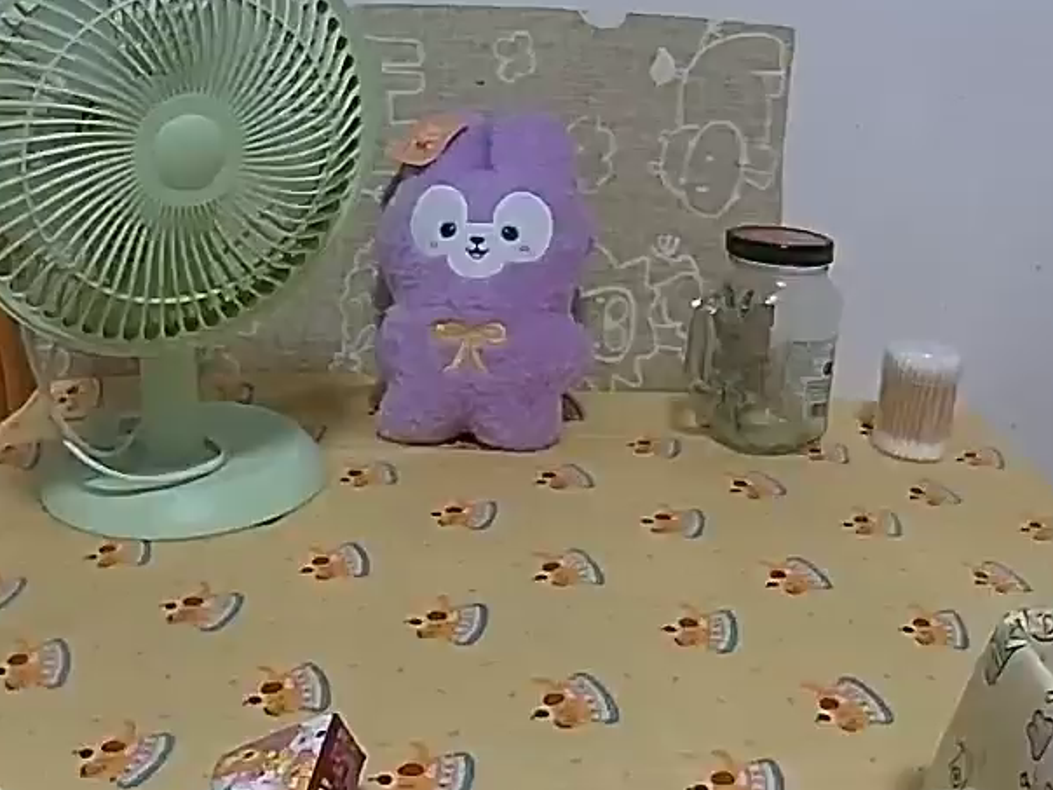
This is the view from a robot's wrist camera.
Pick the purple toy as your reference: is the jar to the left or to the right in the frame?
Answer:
Right.
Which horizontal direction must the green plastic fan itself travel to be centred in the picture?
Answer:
Right.
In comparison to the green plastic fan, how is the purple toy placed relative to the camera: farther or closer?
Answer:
Farther.
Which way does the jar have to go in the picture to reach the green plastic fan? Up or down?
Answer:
Up.
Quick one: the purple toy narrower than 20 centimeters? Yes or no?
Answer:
Yes.
